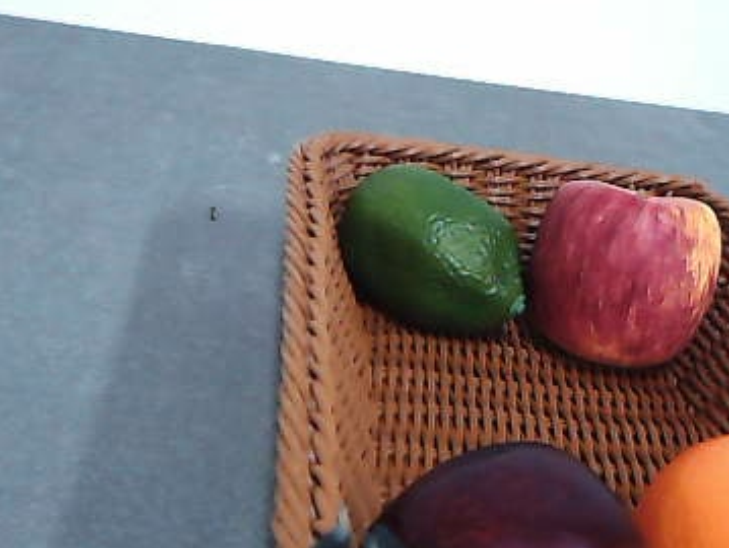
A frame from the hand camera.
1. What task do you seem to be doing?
Probably picking or placing produce in a basket.
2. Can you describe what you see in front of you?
A brown woven basket sits on a grey surface, with a bright white area beyond it. Inside the basket are a green fruit, a red and yellow apple, a dark purple rounded item and something orange that is partly out of view.
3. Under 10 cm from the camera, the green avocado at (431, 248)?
No.
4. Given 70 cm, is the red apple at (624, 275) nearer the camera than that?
Yes.
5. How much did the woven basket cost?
I can't tell from the photo.
